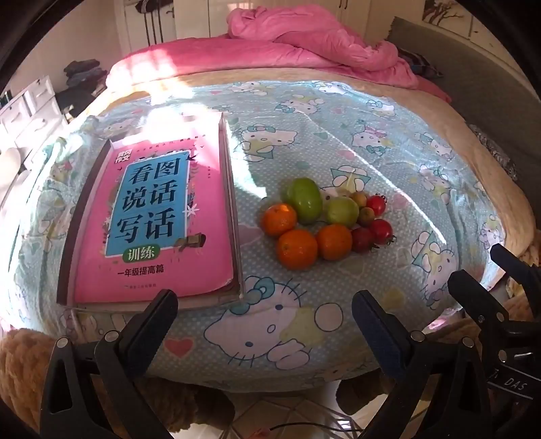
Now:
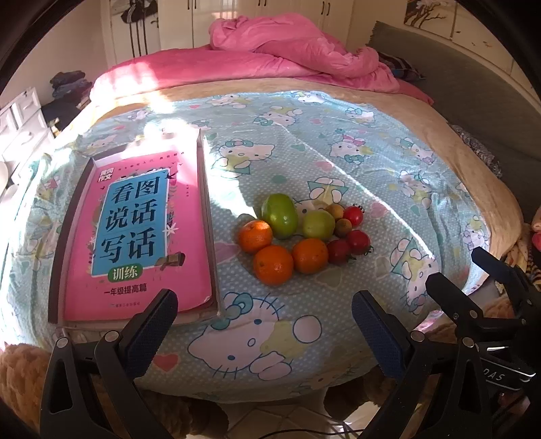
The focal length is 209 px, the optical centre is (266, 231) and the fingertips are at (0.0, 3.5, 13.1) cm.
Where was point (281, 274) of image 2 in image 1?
[305, 259]
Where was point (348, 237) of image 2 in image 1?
[371, 226]
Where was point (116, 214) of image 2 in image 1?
[134, 194]
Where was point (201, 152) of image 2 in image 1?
[223, 135]
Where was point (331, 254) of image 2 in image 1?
[355, 242]
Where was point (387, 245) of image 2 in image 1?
[409, 236]
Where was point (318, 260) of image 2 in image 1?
[342, 247]
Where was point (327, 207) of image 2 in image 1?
[350, 195]
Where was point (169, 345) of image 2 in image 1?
[184, 330]
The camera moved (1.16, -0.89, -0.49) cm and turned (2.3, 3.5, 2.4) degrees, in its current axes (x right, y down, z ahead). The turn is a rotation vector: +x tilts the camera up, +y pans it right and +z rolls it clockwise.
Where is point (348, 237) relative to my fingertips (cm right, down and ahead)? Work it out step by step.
Same point in image 1: (371, 226)
Lens distortion: small
With the camera's turn undone = (371, 226) rotated by (-2.3, -3.5, -2.4) degrees = (355, 230)
Parallax in x = 355 − 348 = 7 px, too small to triangulate
Depth ≈ 23.4 cm
Right of the camera ≈ 9.6 cm
Down from the camera ≈ 0.7 cm
Offset = (right, down, depth) − fingertips = (9.6, 0.7, 23.4) − (0.0, 3.5, 13.1) = (9.6, -2.8, 10.3) cm
Would the fingertips close on that exact spot? no
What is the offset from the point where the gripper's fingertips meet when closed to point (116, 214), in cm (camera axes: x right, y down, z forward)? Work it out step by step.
Same point in image 1: (134, 194)
Lens distortion: too large to triangulate
Depth ≈ 23.4 cm
Right of the camera ≈ -20.7 cm
Down from the camera ≈ -2.3 cm
Offset = (right, down, depth) − fingertips = (-20.7, -2.3, 23.4) − (0.0, 3.5, 13.1) = (-20.7, -5.8, 10.3) cm
Would the fingertips close on that exact spot? no
